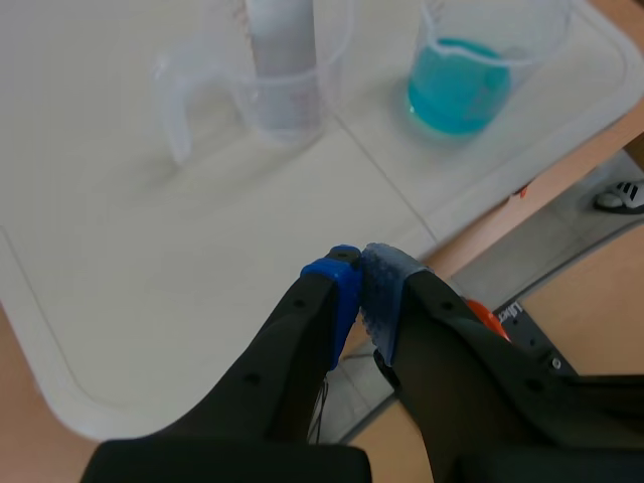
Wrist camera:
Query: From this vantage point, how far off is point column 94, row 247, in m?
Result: 0.278 m
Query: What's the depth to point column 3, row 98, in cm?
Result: 31.3 cm
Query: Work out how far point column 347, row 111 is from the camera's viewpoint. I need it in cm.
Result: 32.1 cm
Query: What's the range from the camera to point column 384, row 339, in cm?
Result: 10.9 cm
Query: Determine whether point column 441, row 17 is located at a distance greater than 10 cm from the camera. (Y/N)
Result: Y
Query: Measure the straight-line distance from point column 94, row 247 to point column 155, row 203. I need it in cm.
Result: 5.2 cm
